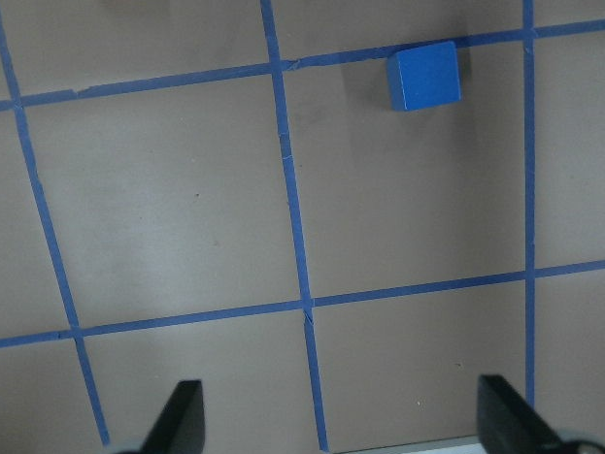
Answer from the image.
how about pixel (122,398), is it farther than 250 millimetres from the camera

Yes.

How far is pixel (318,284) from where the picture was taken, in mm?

474 millimetres.

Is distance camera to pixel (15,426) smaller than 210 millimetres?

No.

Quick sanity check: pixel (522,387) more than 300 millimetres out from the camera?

Yes.

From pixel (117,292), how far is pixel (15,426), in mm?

208 millimetres.

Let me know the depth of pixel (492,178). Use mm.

448 millimetres.

